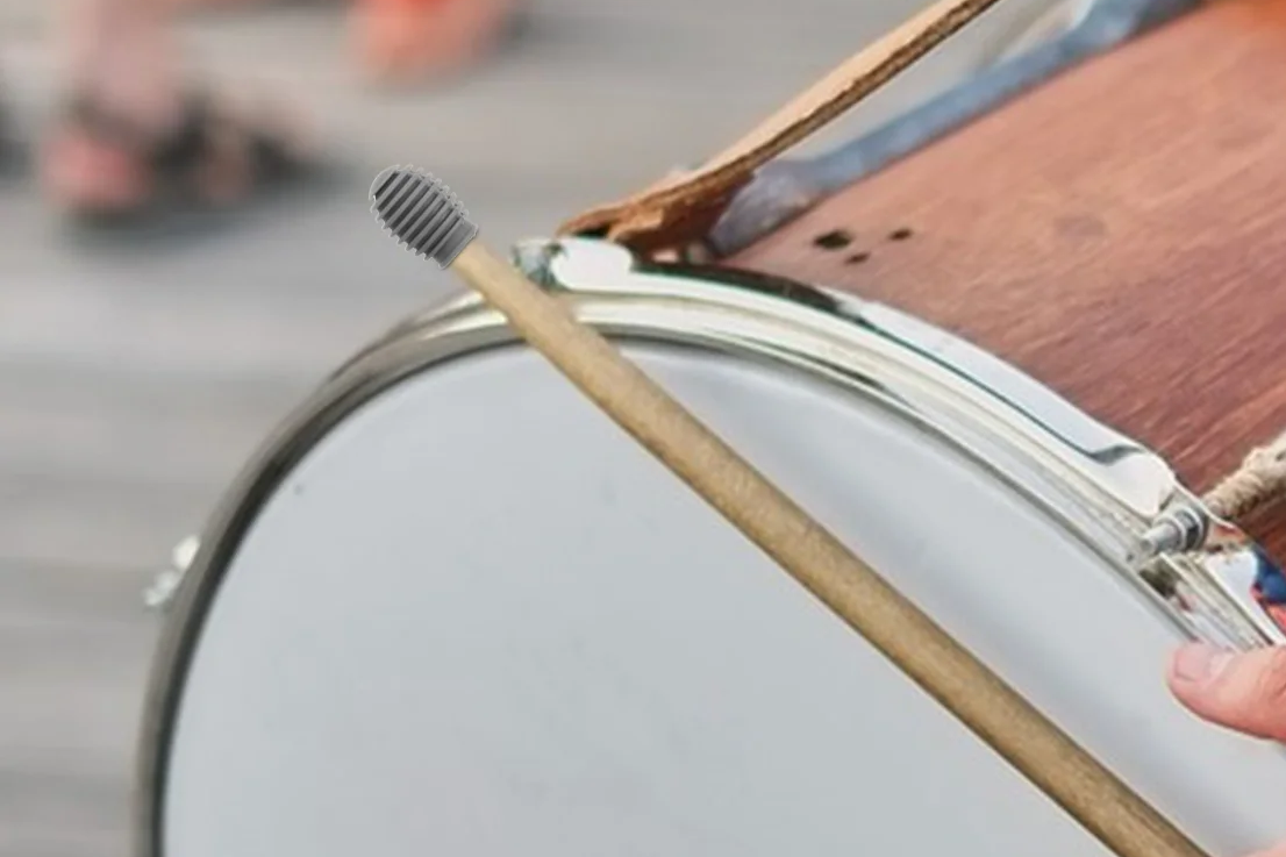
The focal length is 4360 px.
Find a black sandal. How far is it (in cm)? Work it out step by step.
Location: (191, 164)
Opposite edges: (52, 138), (328, 164)
Apparent span = √((328 - 52)² + (164 - 138)²) = 277 px
Actual span ≈ 20.9 cm
Distance from the camera = focal length · actual span / apparent span = 4360 · 20.9 / 277 = 329.0 cm
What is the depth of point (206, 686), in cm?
183.5
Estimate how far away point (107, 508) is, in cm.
288.6
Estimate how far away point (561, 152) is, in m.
3.35
